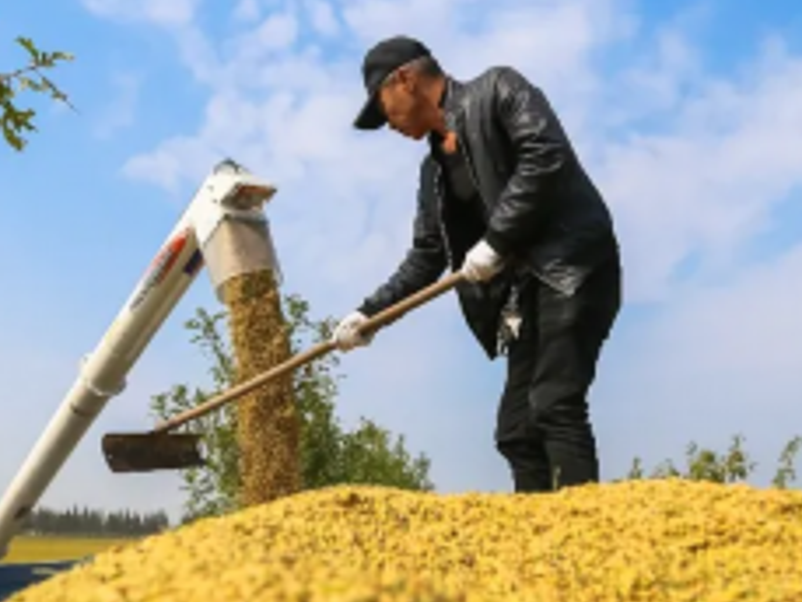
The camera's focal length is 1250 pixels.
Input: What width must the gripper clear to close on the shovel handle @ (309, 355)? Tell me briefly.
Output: Probably around 0.04 m.
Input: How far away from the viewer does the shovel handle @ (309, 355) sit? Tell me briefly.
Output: Estimated at 3.85 m.
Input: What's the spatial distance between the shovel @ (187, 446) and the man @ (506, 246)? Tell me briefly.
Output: Around 1.40 m, point to point.
